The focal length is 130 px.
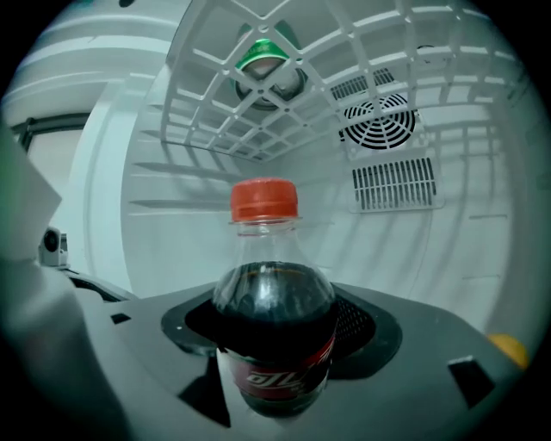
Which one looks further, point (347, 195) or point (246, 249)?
point (347, 195)

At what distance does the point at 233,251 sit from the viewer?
16.8cm

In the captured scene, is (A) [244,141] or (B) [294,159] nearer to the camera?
(A) [244,141]

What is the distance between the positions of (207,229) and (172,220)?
0.133ft

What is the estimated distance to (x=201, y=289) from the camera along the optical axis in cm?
8.1

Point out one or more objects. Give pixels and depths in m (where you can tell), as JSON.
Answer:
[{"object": "upright cola bottle", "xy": [274, 297], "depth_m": 0.065}, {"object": "wire shelf", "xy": [344, 82]}]

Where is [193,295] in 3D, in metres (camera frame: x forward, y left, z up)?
(0.072, 0.056, -0.051)

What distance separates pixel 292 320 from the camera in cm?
6.2

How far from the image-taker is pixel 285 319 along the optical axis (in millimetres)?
62

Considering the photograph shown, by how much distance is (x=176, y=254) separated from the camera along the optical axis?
0.391 ft

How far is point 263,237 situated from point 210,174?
0.408ft

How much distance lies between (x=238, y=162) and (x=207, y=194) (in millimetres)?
67

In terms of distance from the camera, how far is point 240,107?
0.284 ft

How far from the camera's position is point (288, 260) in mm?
75

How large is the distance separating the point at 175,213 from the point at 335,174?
0.191 metres

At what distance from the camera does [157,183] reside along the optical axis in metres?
0.106

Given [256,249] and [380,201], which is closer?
[256,249]

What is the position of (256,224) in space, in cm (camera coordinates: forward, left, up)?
(7.3, 1.1, -0.2)
